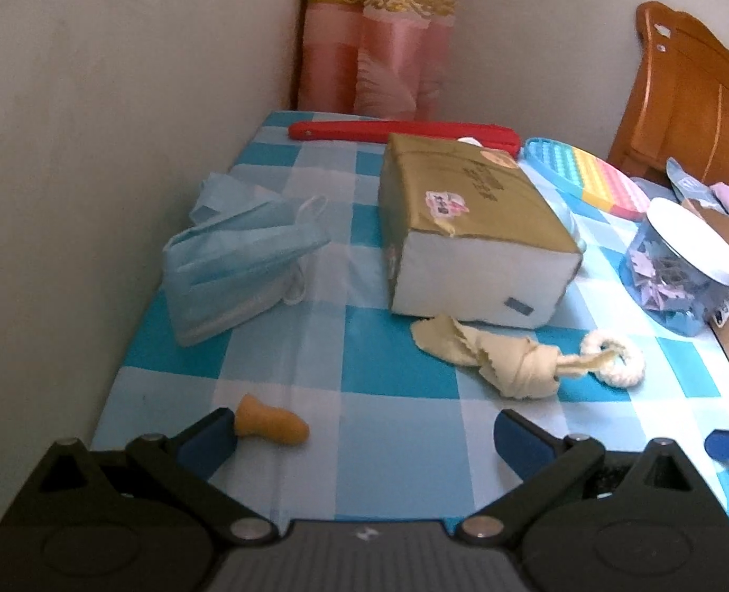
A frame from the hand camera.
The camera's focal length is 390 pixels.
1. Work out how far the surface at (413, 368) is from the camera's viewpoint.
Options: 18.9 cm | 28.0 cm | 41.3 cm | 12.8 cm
18.9 cm
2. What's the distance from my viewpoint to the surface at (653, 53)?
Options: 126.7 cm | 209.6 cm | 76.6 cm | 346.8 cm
76.6 cm
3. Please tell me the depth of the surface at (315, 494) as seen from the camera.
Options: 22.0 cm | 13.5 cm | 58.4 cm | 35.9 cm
13.5 cm
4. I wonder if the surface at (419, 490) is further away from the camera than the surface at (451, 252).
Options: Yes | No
No
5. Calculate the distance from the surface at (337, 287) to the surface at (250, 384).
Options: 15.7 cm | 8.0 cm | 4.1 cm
8.0 cm
